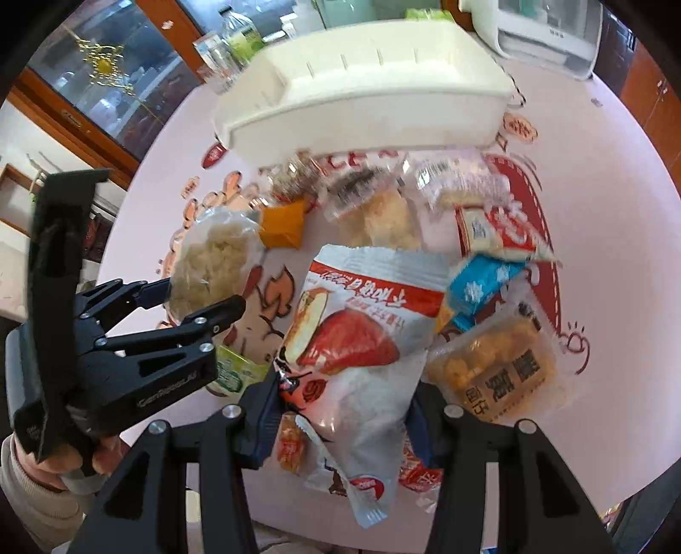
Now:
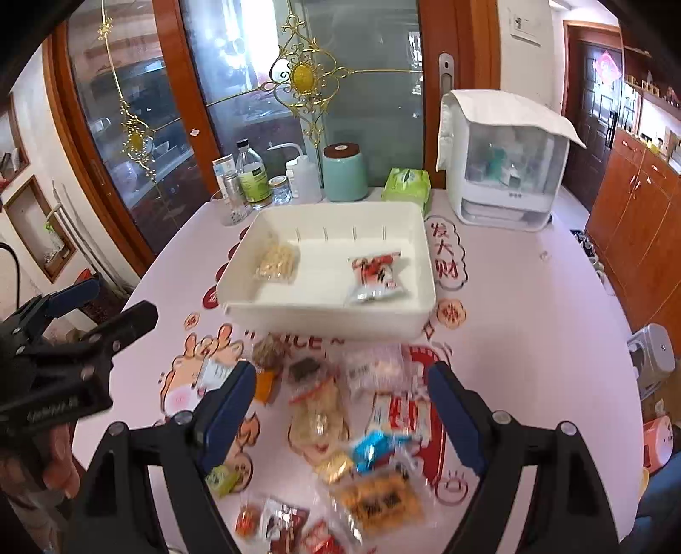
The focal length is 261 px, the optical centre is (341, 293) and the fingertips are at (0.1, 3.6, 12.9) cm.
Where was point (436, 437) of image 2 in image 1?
[544, 273]
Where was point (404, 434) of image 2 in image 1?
[520, 255]
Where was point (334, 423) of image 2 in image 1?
[411, 249]
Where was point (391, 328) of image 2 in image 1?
[463, 120]
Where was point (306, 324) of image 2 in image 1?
[344, 129]
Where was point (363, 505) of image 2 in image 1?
[486, 381]
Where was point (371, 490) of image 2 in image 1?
[491, 353]
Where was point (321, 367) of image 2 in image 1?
[376, 174]
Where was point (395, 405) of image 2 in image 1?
[493, 217]
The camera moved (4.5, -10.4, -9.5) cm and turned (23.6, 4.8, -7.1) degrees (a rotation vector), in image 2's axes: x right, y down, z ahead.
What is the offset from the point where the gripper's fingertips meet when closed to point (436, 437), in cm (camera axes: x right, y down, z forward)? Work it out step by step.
In image 1: (544, 273)
Lens distortion: too large to triangulate
Depth: about 27.8 cm
Right of the camera: about 12.0 cm
Down from the camera: about 18.2 cm
From the fingertips = (right, down, depth) - fingertips = (12.0, 18.2, 27.8) - (0.1, 3.6, 12.9) = (11.9, 14.6, 14.9) cm
If I closed now, would that point be between the fingertips? no
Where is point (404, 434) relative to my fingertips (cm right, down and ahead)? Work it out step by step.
In image 1: (520, 255)
Lens distortion: too large to triangulate
Depth: about 25.5 cm
Right of the camera: about 7.0 cm
Down from the camera: about 15.9 cm
From the fingertips = (right, down, depth) - fingertips = (7.0, 15.9, 25.5) - (0.1, 3.6, 12.9) = (6.9, 12.3, 12.6) cm
If I closed now, would that point be between the fingertips? no
